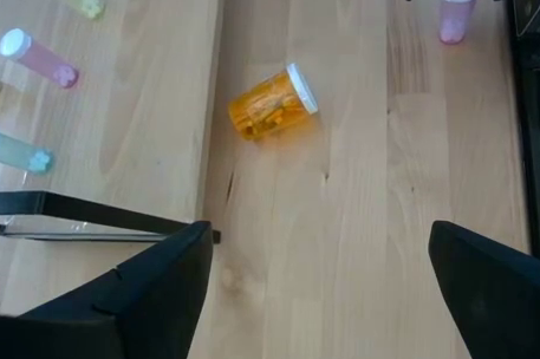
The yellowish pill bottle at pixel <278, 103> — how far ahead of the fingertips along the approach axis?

8.6 in

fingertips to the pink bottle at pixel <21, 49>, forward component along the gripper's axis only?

9.6 in

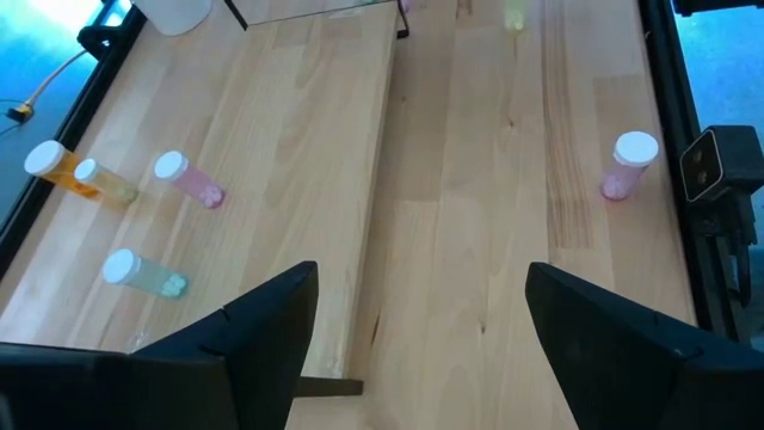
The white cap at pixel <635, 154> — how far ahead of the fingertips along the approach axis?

6.8 in

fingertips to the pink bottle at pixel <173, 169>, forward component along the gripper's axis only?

8.5 in

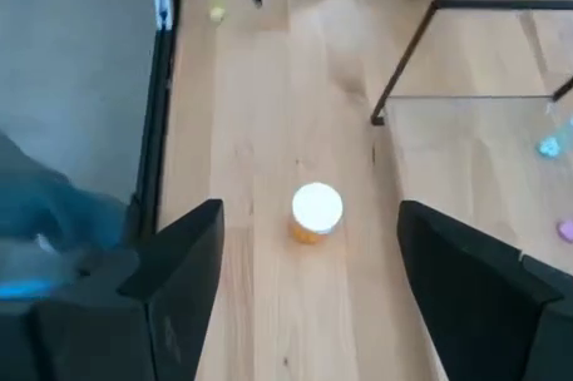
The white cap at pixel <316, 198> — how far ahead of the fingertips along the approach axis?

9.5 in

